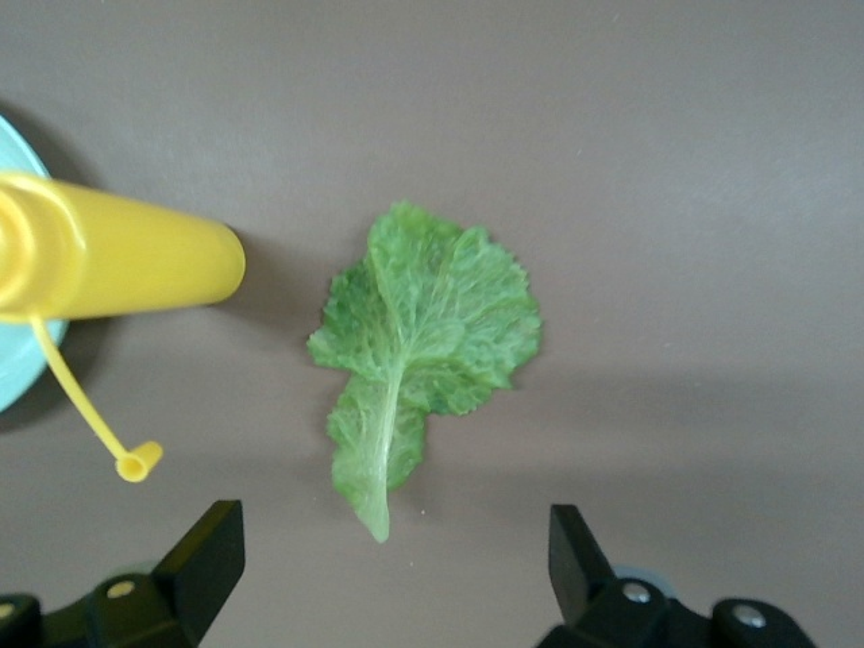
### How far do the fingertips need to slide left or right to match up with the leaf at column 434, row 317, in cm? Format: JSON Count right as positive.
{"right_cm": 1.1}

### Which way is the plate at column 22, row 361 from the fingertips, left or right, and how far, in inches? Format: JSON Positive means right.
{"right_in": -8.5}

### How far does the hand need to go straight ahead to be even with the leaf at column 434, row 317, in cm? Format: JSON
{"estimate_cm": 12.3}

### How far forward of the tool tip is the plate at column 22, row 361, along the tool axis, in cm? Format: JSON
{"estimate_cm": 12.7}

